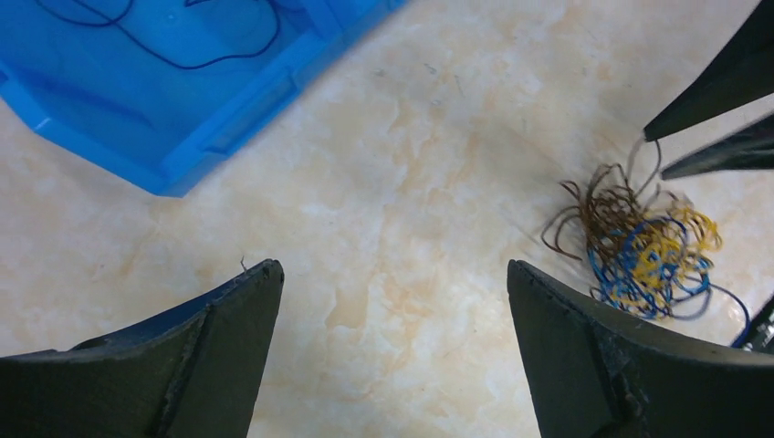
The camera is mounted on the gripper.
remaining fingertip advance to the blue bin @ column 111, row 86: 176 millimetres
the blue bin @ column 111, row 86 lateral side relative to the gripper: left
